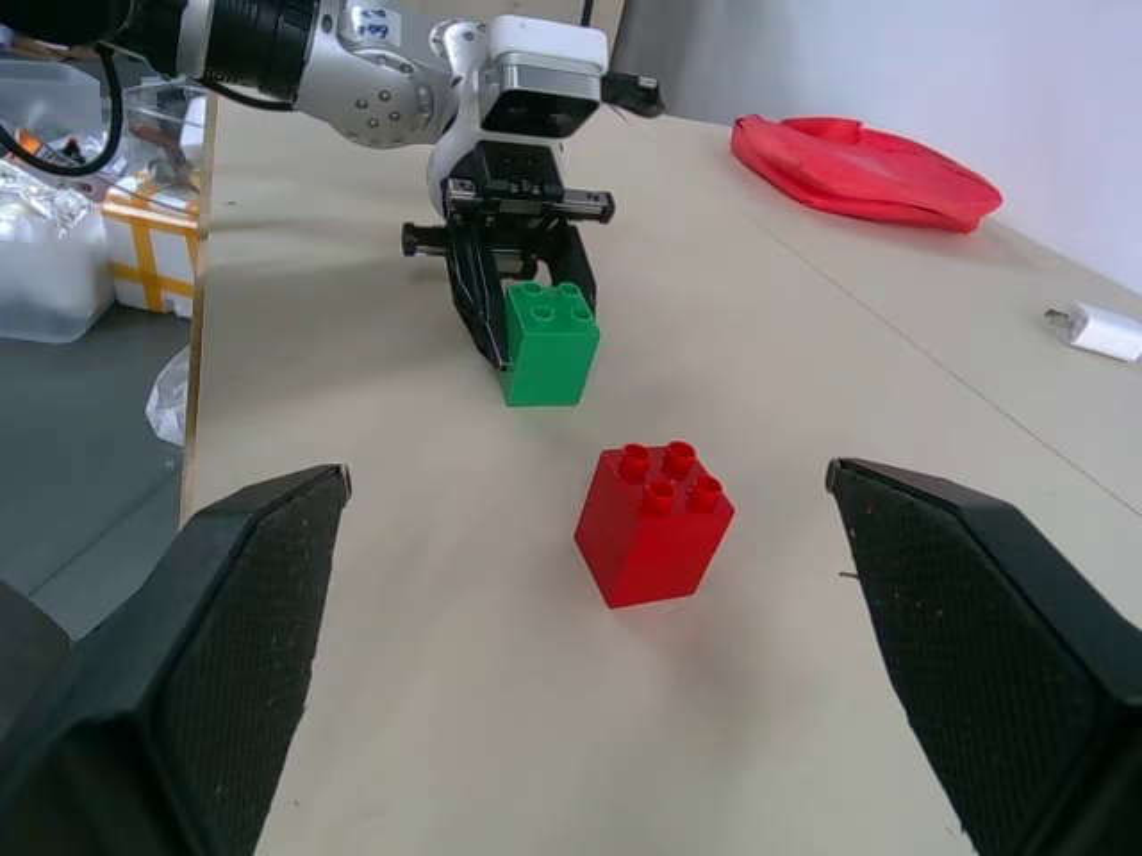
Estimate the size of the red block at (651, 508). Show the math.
Actual span: about 4.8 cm
Endpoints: (641, 446), (666, 597)
Apparent span = sqrt((666 - 641)^2 + (597 - 446)^2) = 153 px
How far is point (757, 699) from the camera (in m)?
0.196
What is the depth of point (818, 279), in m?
0.498
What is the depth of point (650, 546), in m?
0.198
